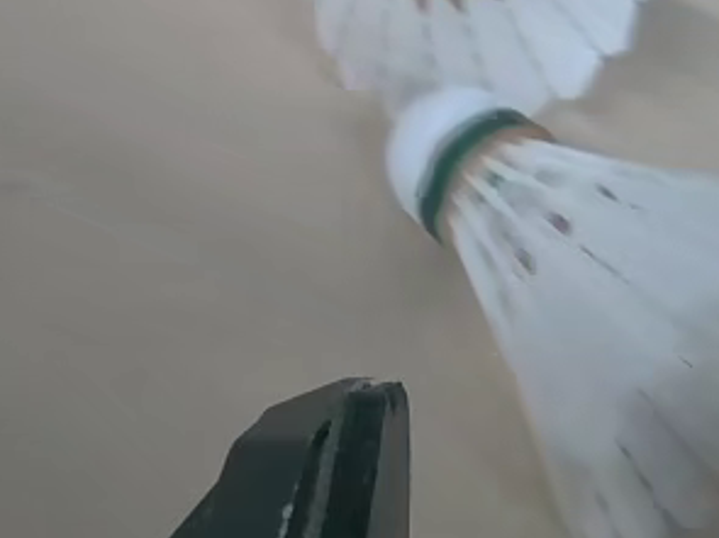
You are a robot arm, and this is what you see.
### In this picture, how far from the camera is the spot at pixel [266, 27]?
19.9 cm

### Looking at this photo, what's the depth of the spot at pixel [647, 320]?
14.5 cm

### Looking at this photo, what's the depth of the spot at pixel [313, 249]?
16.6 cm

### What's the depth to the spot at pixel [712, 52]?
21.7 cm

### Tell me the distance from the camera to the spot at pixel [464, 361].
15.4 cm

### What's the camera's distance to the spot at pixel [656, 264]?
14.9 cm

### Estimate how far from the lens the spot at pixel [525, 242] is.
15.3 cm

